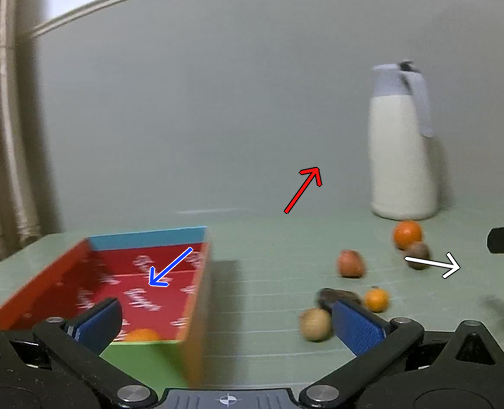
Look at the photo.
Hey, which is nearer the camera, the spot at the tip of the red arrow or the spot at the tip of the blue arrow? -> spot at the tip of the blue arrow
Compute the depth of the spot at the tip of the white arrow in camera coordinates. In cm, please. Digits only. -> 31.8
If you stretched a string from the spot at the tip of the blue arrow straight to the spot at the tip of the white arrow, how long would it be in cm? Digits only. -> 36.9
